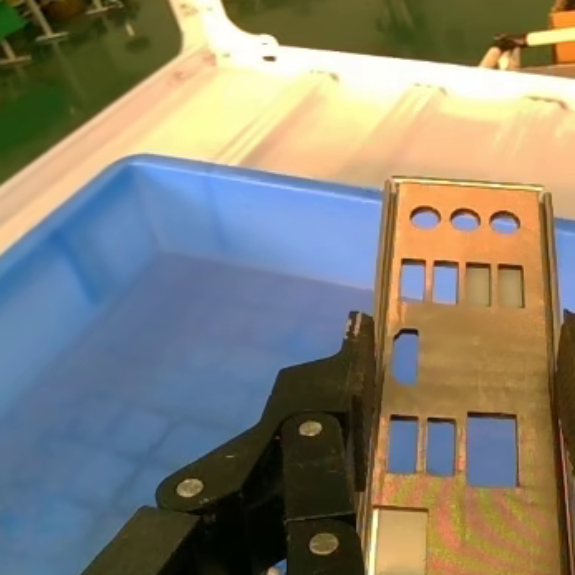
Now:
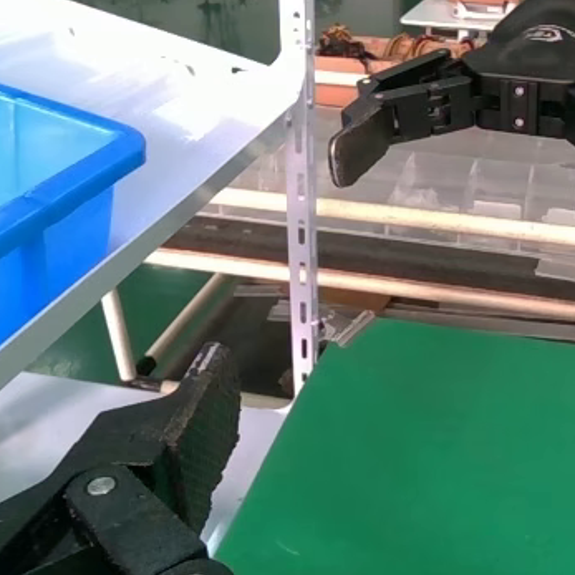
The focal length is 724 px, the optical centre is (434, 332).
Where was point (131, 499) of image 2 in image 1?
on the gripper
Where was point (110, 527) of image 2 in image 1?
on the gripper
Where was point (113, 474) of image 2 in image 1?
on the gripper
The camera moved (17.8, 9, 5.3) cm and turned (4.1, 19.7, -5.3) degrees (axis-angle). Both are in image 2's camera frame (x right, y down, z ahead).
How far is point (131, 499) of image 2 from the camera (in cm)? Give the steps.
Same point in image 1: it moves with the camera, so can't triangulate
Estimated depth ≈ 10.6 cm
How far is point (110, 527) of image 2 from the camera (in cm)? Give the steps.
Same point in image 1: it moves with the camera, so can't triangulate
Estimated depth ≈ 10.0 cm
